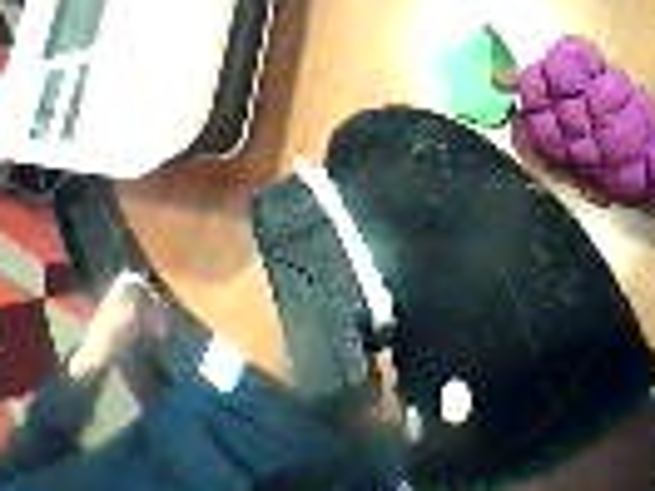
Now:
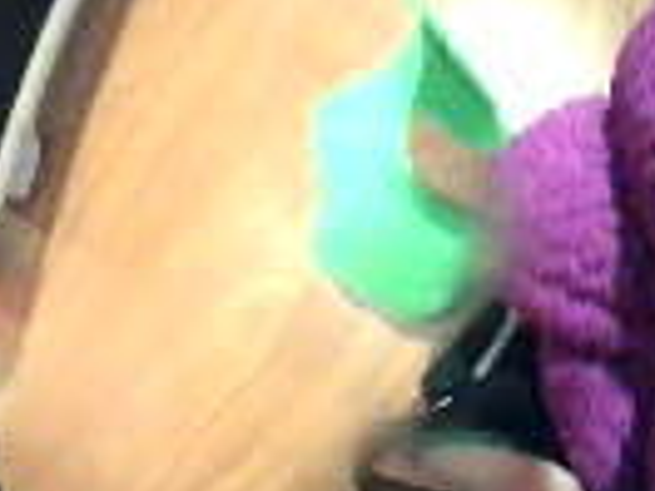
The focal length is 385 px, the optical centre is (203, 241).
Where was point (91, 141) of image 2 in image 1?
[301, 92]
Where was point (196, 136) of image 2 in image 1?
[383, 82]
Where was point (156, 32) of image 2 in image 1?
[333, 27]
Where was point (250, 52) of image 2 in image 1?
[403, 38]
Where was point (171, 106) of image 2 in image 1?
[360, 68]
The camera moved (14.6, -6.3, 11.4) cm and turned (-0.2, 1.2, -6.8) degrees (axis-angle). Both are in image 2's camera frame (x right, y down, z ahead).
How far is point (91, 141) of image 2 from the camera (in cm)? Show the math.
Same point in image 1: (301, 92)
Lens distortion: too large to triangulate
Depth by eye ≈ 18.9 cm
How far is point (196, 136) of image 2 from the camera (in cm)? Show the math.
Same point in image 1: (383, 82)
Lens distortion: too large to triangulate
Depth by eye ≈ 15.0 cm
